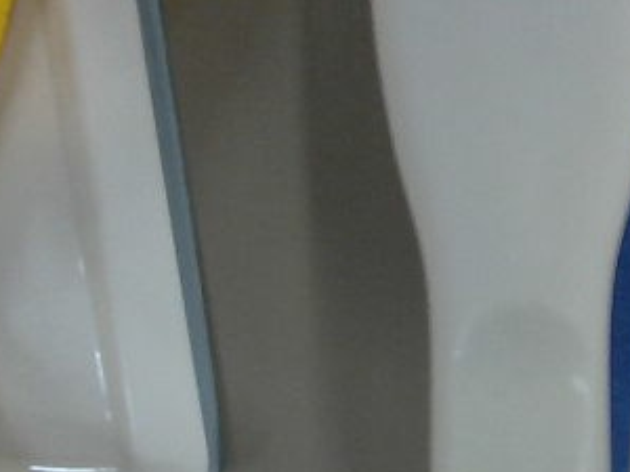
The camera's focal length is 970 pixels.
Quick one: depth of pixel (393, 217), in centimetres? 23.9 cm
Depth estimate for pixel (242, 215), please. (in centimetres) 25.3 cm
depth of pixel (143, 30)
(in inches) 10.0 in
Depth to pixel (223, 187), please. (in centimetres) 25.3 cm
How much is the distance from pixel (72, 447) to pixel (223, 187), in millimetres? 88 mm
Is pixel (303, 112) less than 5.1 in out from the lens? no
